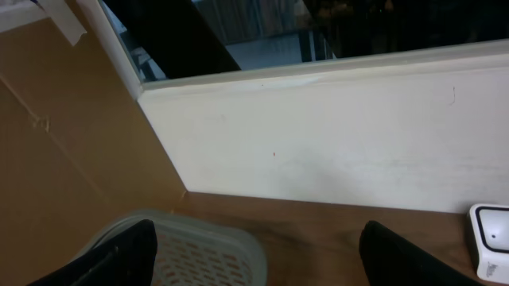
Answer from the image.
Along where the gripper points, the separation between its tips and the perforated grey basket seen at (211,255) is 0.21 m.
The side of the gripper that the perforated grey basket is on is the left.
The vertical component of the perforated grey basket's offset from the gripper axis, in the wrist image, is 0.26 m down.
